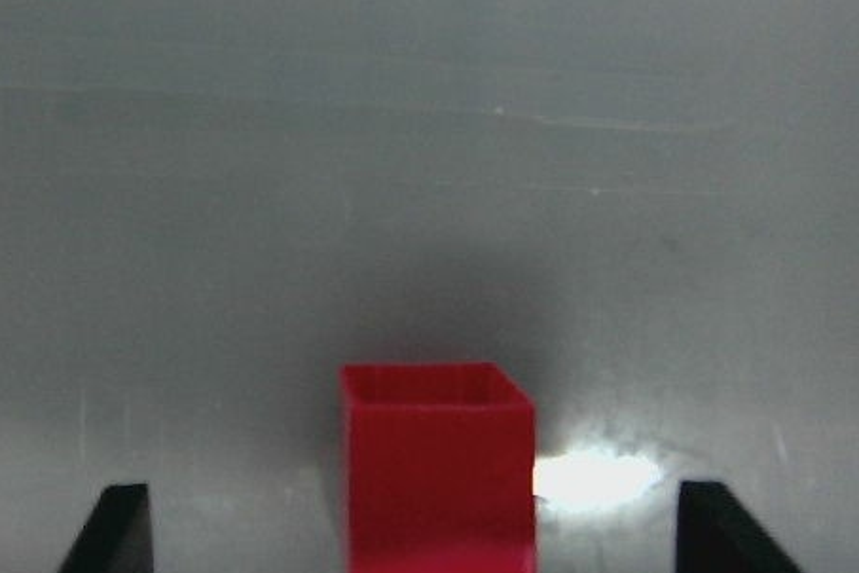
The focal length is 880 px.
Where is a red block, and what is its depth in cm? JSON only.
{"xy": [440, 433], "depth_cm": 14.4}
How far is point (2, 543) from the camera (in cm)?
17.9
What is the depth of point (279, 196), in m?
0.183
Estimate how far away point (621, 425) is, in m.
0.188
